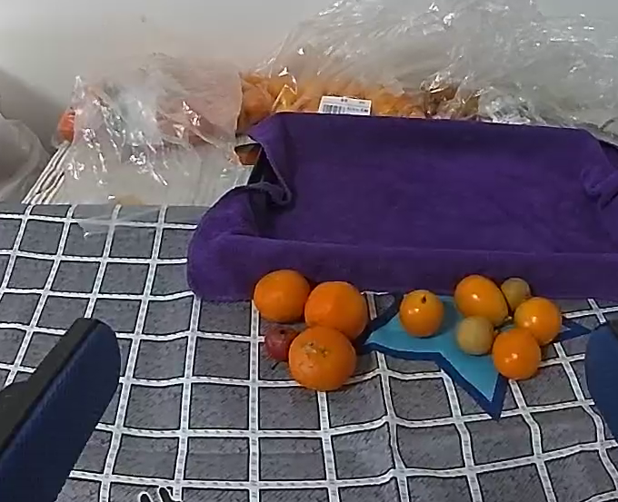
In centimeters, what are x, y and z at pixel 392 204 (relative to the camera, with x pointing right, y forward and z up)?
(7.3, 49.0, 4.0)

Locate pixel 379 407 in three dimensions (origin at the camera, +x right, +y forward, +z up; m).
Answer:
(0.042, 0.336, -0.098)

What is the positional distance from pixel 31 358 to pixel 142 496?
0.141m

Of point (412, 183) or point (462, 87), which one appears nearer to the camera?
point (412, 183)

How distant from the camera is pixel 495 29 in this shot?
1.912ft

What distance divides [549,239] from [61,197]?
1.430 ft

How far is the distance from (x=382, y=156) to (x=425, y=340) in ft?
0.753

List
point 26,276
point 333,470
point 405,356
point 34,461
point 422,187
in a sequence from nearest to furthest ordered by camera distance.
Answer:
point 34,461, point 333,470, point 405,356, point 26,276, point 422,187

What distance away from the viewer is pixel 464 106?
0.565 metres

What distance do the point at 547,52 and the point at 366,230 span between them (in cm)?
31.8

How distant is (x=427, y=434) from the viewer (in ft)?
1.048

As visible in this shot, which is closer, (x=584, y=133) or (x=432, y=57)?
(x=584, y=133)

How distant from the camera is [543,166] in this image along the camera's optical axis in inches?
20.69

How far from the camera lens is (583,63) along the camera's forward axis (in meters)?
0.567

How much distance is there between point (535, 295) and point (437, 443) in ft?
0.494

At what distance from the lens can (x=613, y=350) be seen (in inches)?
3.84

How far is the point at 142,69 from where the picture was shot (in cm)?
53.7

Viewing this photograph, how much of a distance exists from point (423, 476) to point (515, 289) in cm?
15.7

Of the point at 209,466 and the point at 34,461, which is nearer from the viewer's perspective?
the point at 34,461

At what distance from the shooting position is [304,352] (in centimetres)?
34.1

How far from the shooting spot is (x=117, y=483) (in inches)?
11.59

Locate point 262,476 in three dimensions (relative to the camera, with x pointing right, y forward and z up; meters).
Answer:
(-0.028, 0.301, -0.129)

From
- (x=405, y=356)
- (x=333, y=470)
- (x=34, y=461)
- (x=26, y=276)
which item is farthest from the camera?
(x=26, y=276)
